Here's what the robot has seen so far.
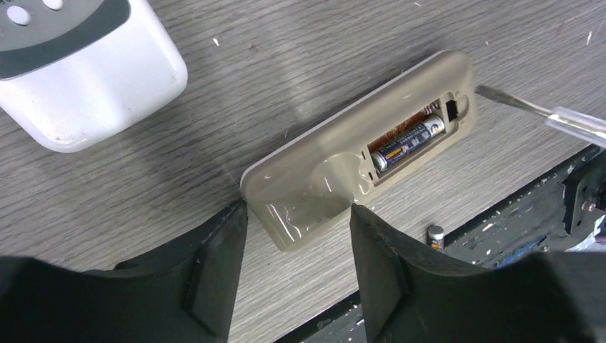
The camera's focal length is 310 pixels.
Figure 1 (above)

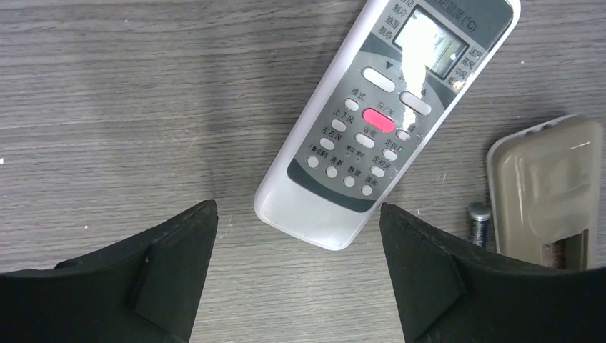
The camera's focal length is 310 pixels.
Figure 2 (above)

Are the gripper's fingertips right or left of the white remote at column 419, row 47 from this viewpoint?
left
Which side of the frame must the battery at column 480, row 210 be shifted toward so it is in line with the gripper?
left
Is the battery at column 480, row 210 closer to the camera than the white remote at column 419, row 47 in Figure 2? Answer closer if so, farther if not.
farther
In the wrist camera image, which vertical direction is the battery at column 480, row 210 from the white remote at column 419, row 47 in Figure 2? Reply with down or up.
down
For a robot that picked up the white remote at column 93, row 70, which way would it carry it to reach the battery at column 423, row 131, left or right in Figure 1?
right
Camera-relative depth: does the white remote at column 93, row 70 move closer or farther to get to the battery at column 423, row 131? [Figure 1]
farther
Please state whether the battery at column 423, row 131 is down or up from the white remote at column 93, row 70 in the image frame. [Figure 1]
down
